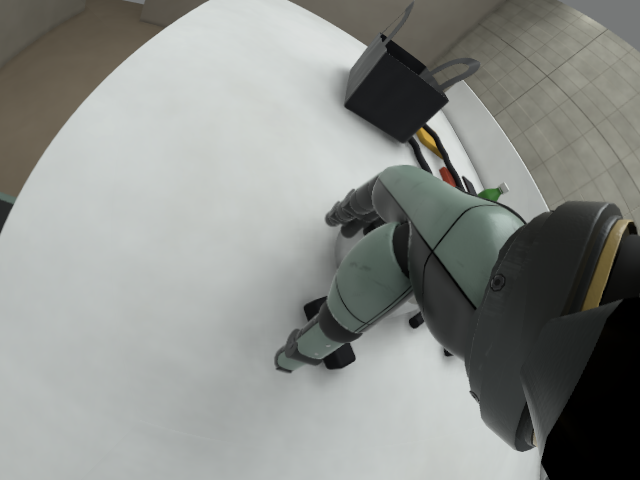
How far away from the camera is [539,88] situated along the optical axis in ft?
3.120

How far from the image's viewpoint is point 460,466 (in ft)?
0.748

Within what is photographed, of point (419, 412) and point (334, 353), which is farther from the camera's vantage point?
point (419, 412)

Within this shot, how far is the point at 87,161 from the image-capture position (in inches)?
6.13

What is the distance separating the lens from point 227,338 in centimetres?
17.3

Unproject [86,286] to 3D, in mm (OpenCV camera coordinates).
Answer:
(-156, 31, 128)

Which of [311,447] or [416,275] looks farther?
[311,447]

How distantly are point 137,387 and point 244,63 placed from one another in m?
0.423

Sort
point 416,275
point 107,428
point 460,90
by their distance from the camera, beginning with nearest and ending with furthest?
1. point 416,275
2. point 107,428
3. point 460,90

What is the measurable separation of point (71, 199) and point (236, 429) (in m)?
0.208

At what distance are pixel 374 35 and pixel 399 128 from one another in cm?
175.7

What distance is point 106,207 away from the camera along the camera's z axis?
156 mm

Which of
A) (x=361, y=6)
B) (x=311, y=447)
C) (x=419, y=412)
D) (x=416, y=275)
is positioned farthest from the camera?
(x=361, y=6)

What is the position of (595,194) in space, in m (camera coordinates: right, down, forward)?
(1.188, -0.196, 0.693)

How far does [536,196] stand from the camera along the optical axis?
2.068 ft

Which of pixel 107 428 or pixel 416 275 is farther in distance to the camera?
pixel 107 428

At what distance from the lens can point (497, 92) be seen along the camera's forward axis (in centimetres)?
120.6

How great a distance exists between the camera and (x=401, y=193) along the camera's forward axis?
0.331 feet

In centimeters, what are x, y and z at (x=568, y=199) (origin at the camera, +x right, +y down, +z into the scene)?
(111.2, -18.1, 81.4)

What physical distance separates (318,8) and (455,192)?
6.797 ft

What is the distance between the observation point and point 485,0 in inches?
44.94

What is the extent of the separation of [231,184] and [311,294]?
124 mm

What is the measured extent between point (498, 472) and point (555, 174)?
1.238 meters
